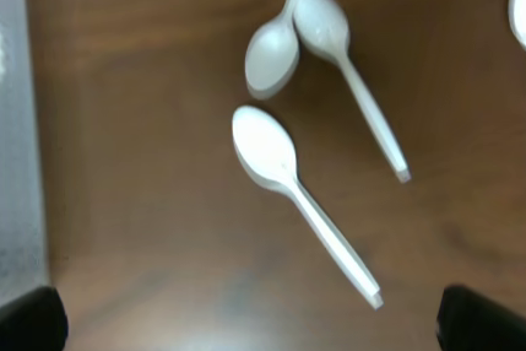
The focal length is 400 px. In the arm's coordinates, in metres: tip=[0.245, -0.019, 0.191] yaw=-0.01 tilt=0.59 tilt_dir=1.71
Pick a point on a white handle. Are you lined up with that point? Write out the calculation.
White handle: pixel (343, 254)
Where the gripper would land: (273, 261)
Gap right in the picture: about 0.053 m
Gap up in the picture: about 0.006 m
Picture right, in the arm's axes = (cos(yaw), sin(yaw)) = (cos(-0.01), sin(-0.01)) = (1.000, -0.010)
Picture up, in the arm's axes = (-sin(yaw), cos(yaw)) = (0.010, 1.000)
Move = gap right * picture right + gap up * picture up = 0.053 * (1.000, -0.010) + 0.006 * (0.010, 1.000) = (0.053, 0.005) m
New position = tip + move = (0.245, -0.019) + (0.053, 0.005) = (0.298, -0.014) m
Length of the move = sqrt(0.053^2 + 0.005^2) = 0.053 m
Lined up (within 0.02 m)? 0.053 >= 0.02, so no
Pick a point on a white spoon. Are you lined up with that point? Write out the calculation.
White spoon: pixel (319, 19)
Where the gripper would land: (273, 261)
Gap right in the picture: about 0.039 m
Gap up in the picture: about 0.190 m
Picture right, in the arm's axes = (cos(yaw), sin(yaw)) = (cos(-0.01), sin(-0.01)) = (1.000, -0.010)
Picture up, in the arm's axes = (-sin(yaw), cos(yaw)) = (0.010, 1.000)
Move = gap right * picture right + gap up * picture up = 0.039 * (1.000, -0.010) + 0.190 * (0.010, 1.000) = (0.041, 0.190) m
New position = tip + move = (0.245, -0.019) + (0.041, 0.190) = (0.286, 0.171) m
Length of the move = sqrt(0.041^2 + 0.190^2) = 0.194 m
Lined up (within 0.02 m)? 0.194 >= 0.02, so no
